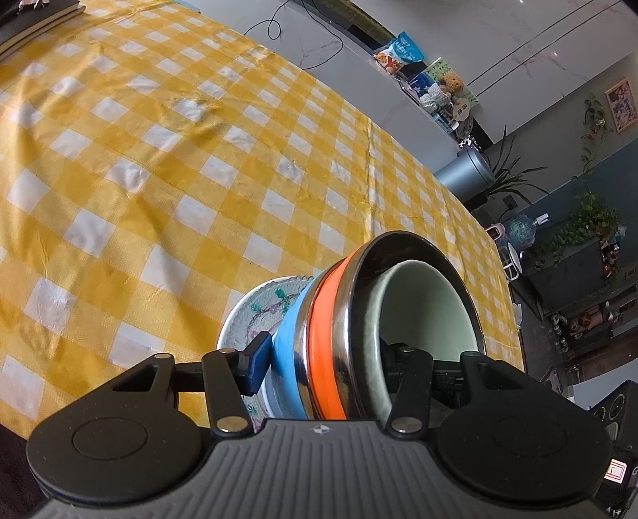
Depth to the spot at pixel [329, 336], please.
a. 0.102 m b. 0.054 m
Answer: a
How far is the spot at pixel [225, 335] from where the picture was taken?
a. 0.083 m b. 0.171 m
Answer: b
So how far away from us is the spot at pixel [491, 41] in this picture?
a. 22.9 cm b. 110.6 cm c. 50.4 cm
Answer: b
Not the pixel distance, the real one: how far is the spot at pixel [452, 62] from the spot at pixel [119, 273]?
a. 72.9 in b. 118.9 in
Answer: a
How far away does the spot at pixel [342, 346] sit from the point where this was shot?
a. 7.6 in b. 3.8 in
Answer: b
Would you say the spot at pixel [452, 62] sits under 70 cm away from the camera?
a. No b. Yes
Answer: a
